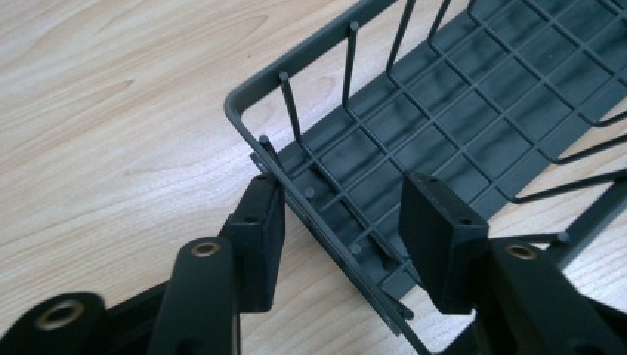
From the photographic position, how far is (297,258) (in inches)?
7.09

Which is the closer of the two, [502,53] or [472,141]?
[472,141]

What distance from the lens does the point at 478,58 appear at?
200mm

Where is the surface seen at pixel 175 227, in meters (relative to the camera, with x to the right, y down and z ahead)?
(-0.080, 0.029, 0.186)

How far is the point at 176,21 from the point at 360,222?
0.18 m

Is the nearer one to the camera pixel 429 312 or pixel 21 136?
pixel 429 312

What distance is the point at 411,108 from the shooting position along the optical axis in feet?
0.64

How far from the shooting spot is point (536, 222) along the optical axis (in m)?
0.18

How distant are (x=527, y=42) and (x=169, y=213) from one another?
0.23m

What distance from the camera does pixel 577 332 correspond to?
0.159 ft

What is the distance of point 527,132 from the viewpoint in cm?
17.9

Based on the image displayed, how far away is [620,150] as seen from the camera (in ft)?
0.62

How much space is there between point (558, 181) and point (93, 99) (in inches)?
11.40

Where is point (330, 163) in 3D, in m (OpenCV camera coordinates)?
(0.010, -0.008, 0.188)

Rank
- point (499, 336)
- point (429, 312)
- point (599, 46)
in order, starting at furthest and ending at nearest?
1. point (599, 46)
2. point (429, 312)
3. point (499, 336)

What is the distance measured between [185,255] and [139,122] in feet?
0.54

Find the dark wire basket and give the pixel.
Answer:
(457, 111)

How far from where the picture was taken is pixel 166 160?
19.4 cm
